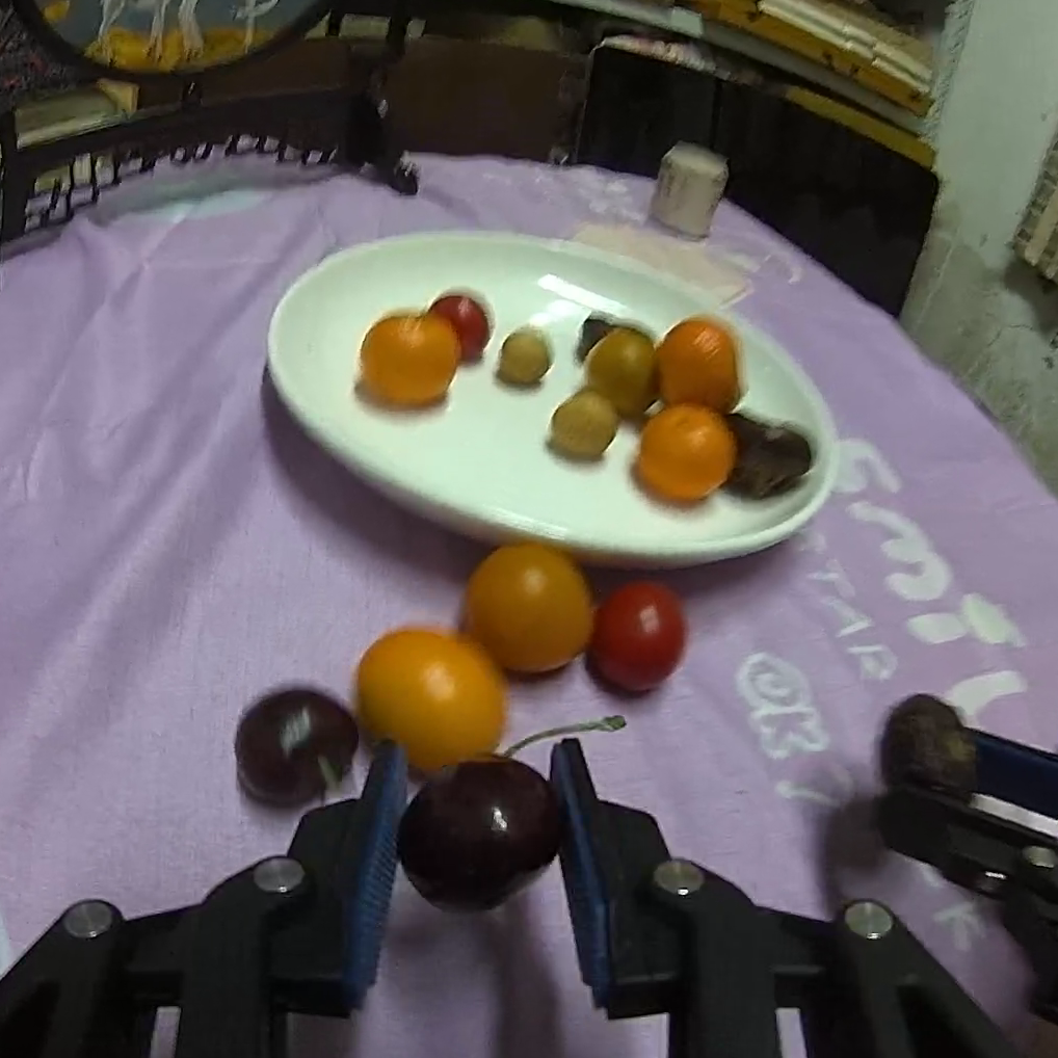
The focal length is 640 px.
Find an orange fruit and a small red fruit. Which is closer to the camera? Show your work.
Orange fruit: at (529, 611), depth ≈ 17.2 cm
Small red fruit: at (466, 315), depth ≈ 26.9 cm
Compare the depths: 17.2 < 26.9
Answer: orange fruit
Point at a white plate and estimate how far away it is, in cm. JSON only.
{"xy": [472, 460], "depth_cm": 24.1}
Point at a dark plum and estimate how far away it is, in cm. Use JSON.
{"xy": [298, 738], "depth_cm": 14.2}
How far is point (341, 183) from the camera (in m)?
0.504
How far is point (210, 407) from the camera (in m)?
0.238
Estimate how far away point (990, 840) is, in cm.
10.6
